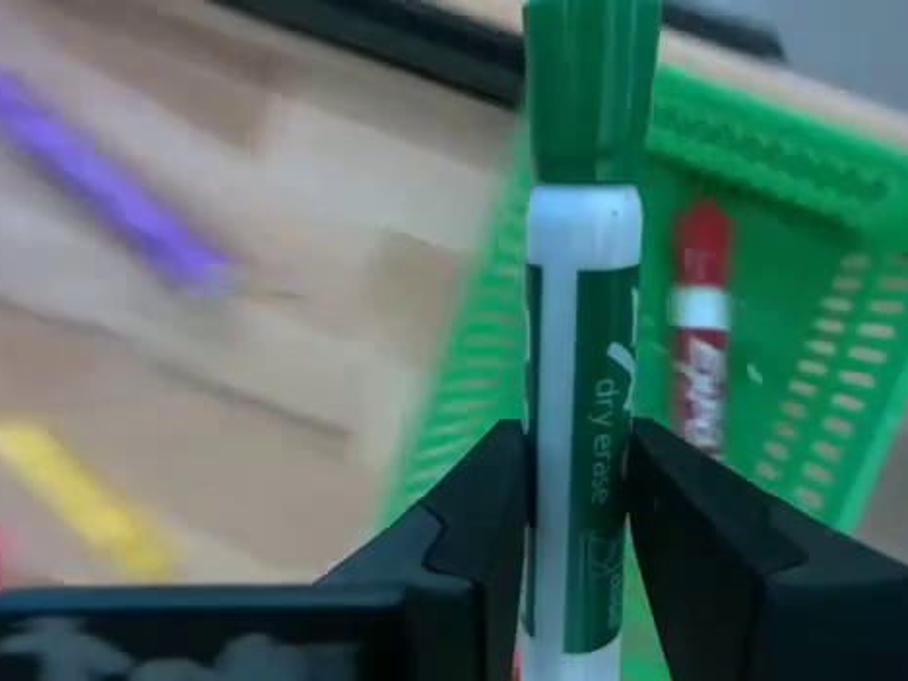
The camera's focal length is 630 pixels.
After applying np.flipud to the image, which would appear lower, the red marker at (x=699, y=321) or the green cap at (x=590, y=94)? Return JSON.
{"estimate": "the green cap"}
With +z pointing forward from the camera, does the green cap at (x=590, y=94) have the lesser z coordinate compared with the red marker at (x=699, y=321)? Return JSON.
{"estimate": "yes"}
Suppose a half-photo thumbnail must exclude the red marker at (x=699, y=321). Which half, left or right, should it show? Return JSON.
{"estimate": "left"}
